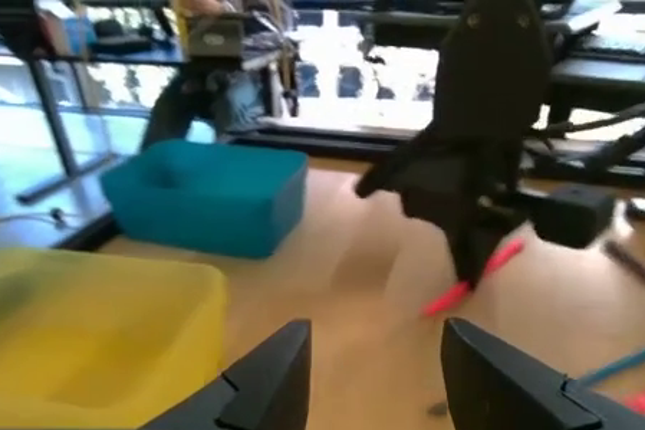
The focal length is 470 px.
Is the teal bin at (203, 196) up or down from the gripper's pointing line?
In gripper coordinates, pointing straight at the teal bin at (203, 196) requires the gripper to move down.
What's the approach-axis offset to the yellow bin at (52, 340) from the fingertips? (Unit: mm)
Estimated 215 millimeters.
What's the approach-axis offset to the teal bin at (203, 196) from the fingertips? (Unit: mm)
Estimated 338 millimeters.
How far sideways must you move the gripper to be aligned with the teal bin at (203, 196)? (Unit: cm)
Approximately 13.7 centimeters to the left.
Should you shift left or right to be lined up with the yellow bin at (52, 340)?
My answer: left.
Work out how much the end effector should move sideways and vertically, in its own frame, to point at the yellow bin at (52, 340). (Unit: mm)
Move the gripper 228 millimeters to the left and 119 millimeters down.
